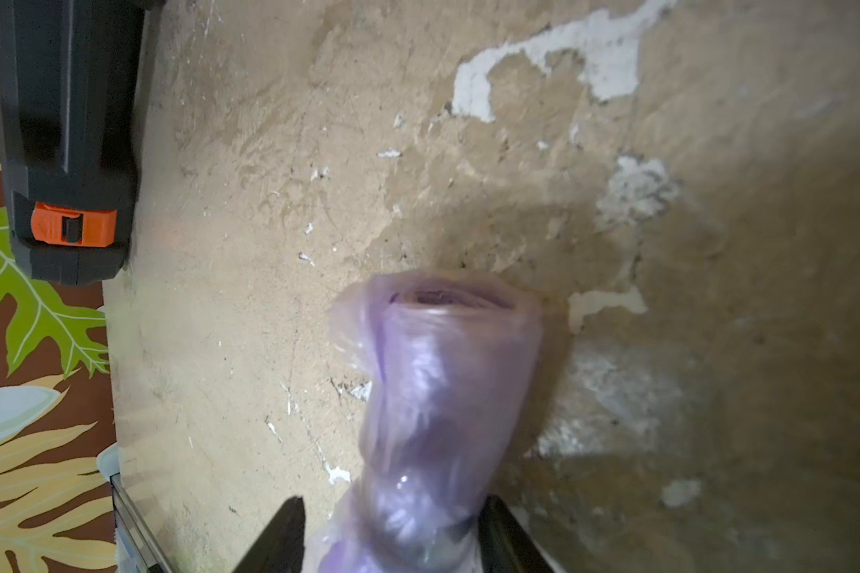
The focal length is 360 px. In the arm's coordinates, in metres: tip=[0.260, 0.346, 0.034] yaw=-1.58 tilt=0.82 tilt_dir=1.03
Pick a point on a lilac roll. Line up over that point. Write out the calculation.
Lilac roll: at (440, 393)
Where the gripper would land: (391, 517)
Offset right in the image ≈ 0.017 m
Offset up in the image ≈ 0.036 m
Image right, in the arm's axes = (cos(yaw), sin(yaw)) = (cos(-1.58), sin(-1.58)) = (-0.009, -1.000)
Image up, in the arm's axes = (-sin(yaw), cos(yaw)) = (1.000, -0.009)
Move = offset right × image right + offset up × image up = 0.017 × (-0.009, -1.000) + 0.036 × (1.000, -0.009) = (0.036, -0.017) m
Goal = tip + move = (0.260, 0.346) + (0.036, -0.017) = (0.296, 0.329) m
Distance to move = √(0.036² + (-0.017)²) = 0.040 m
Already lined up (within 0.02 m)? 0.040 ≥ 0.02, so no
